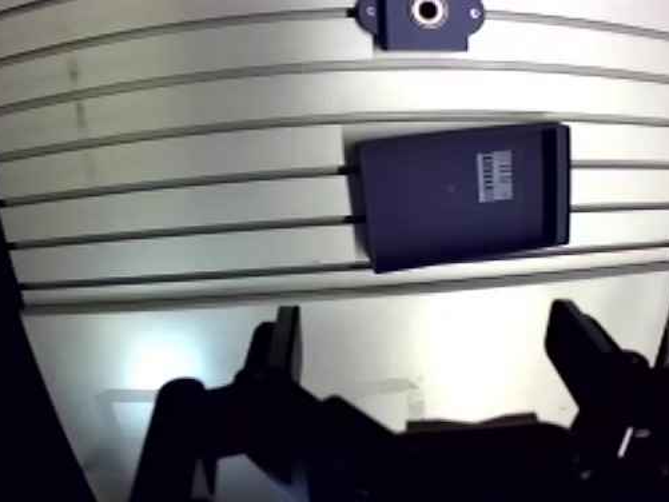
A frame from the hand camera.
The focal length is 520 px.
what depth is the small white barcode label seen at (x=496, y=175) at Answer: 488 mm
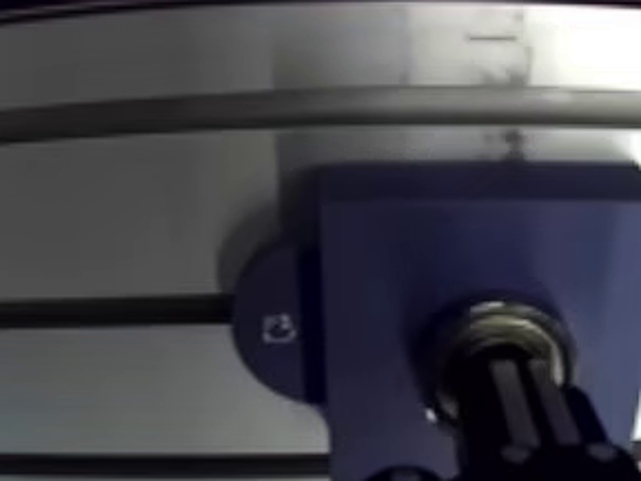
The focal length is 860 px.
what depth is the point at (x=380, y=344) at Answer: 183 mm
